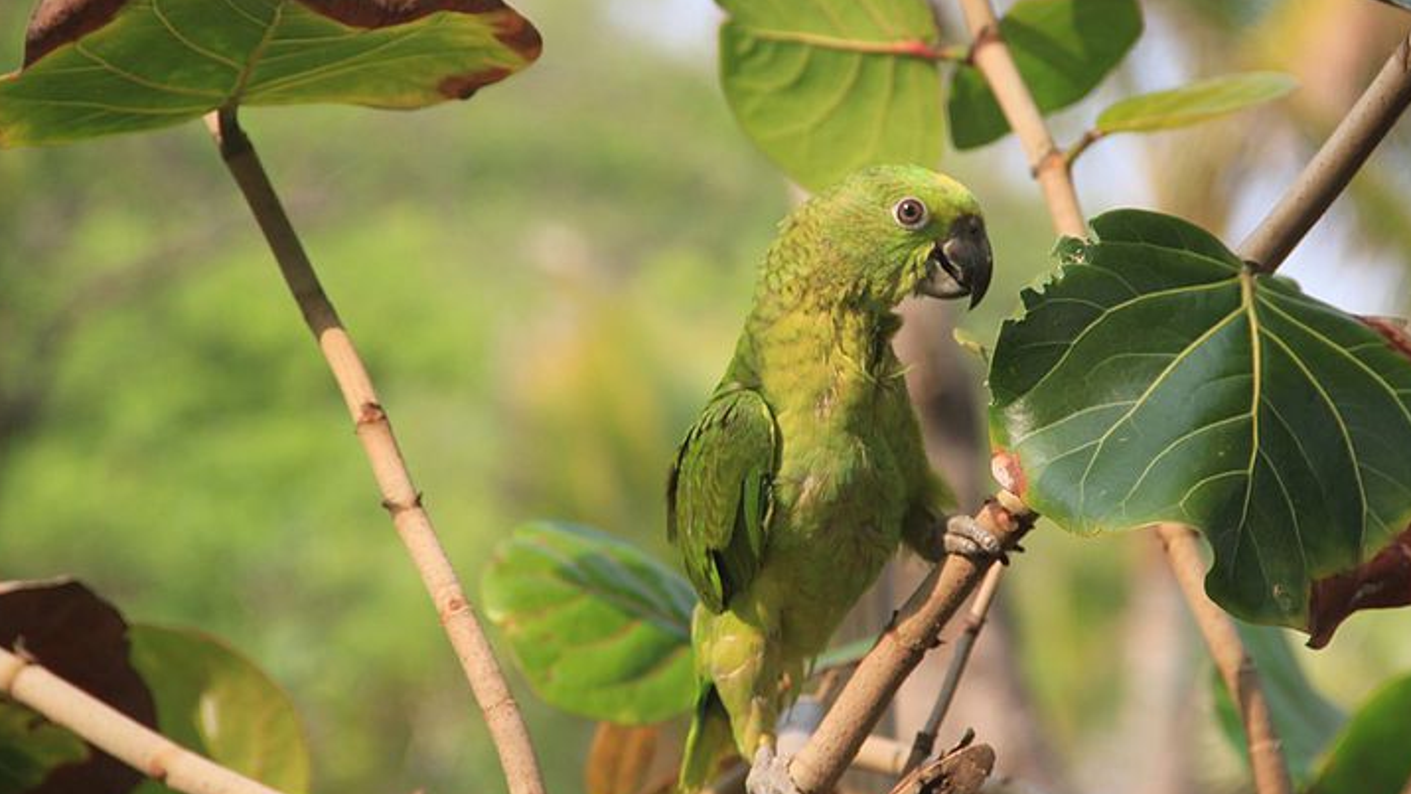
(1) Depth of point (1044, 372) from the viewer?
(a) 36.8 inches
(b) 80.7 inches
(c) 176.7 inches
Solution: (a)
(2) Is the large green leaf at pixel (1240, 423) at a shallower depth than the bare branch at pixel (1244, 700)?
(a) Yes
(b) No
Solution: (a)
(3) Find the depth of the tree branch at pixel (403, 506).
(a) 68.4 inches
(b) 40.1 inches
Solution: (b)
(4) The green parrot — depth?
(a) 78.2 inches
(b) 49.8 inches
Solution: (b)
